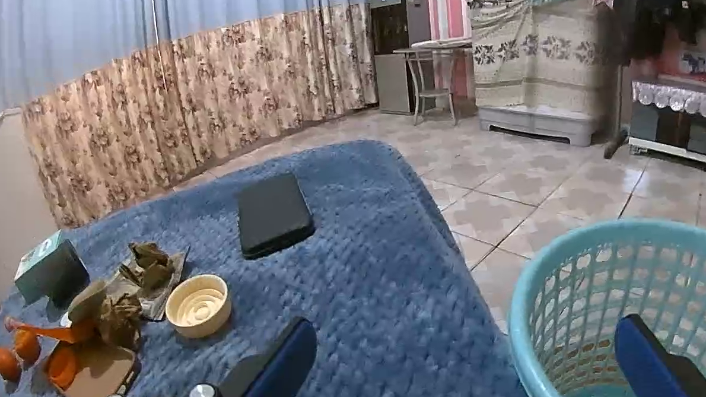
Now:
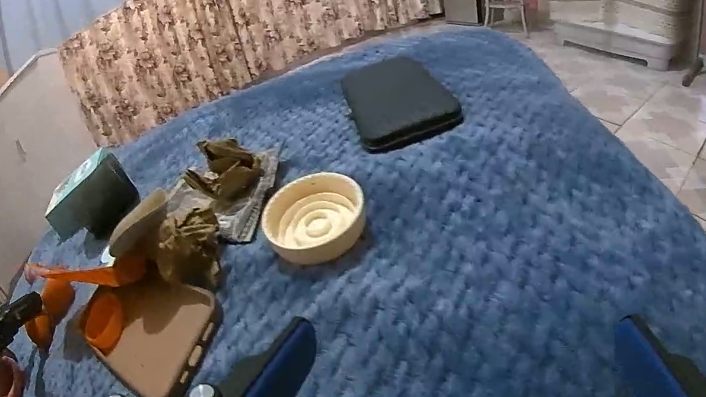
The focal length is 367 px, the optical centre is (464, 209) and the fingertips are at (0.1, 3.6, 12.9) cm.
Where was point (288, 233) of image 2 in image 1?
[184, 316]
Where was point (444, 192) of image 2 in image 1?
[282, 291]
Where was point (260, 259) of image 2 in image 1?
[165, 333]
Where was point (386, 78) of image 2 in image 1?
[268, 195]
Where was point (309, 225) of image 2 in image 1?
[197, 311]
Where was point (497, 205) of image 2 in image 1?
[314, 301]
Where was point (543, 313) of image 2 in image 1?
[317, 376]
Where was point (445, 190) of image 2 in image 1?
[283, 289]
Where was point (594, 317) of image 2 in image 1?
[348, 381]
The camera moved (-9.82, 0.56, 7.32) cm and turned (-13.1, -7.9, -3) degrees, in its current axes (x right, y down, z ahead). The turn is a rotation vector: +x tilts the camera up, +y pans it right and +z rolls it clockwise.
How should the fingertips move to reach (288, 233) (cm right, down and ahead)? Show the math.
Same point in image 1: (184, 316)
Lens distortion: too large to triangulate
Estimated depth ~ 18.9 cm
Right of the camera ~ -9.9 cm
Down from the camera ~ 1.4 cm
Offset = (right, down, depth) - fingertips = (-9.9, 1.4, 18.9) - (0.1, 3.6, 12.9) = (-10.0, -2.2, 6.0) cm
If I closed now, would that point be between the fingertips? no
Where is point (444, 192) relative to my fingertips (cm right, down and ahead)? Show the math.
Same point in image 1: (282, 291)
Lens distortion: too large to triangulate
Estimated depth ~ 21.7 cm
Right of the camera = (x - centre x) * depth / focal length = (444 - 464) * 21.7 / 367 = -1.2 cm
Down from the camera = (y - centre y) * depth / focal length = (192 - 209) * 21.7 / 367 = -1.0 cm
Offset = (right, down, depth) - fingertips = (-1.2, -1.0, 21.7) - (0.1, 3.6, 12.9) = (-1.3, -4.6, 8.8) cm
If I closed now, would that point be between the fingertips? no
